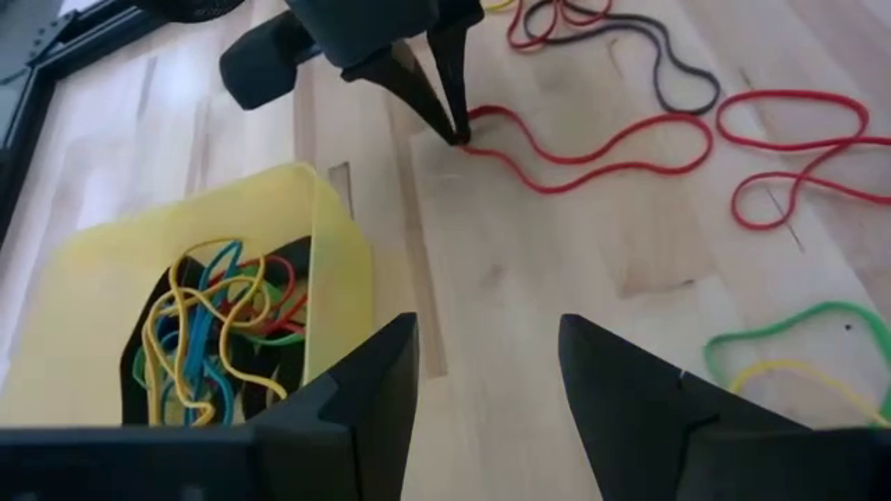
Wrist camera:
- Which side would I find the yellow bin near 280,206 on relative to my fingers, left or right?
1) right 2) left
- 2) left
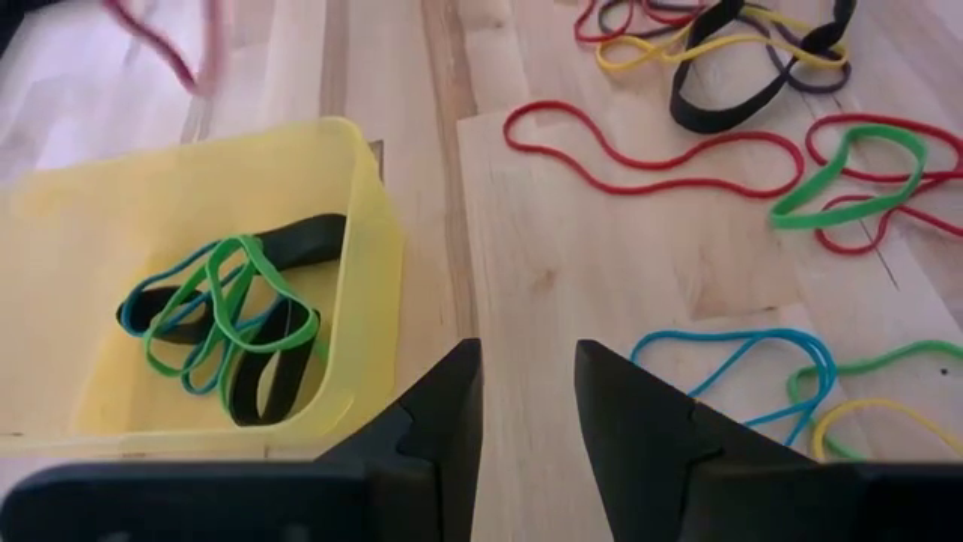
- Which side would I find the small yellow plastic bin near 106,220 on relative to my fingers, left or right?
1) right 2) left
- 2) left
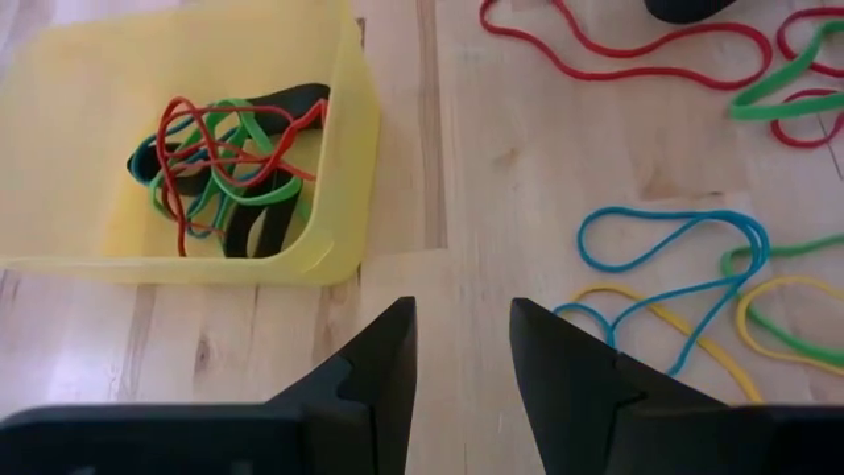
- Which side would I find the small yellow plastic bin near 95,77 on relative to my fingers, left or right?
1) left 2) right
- 1) left
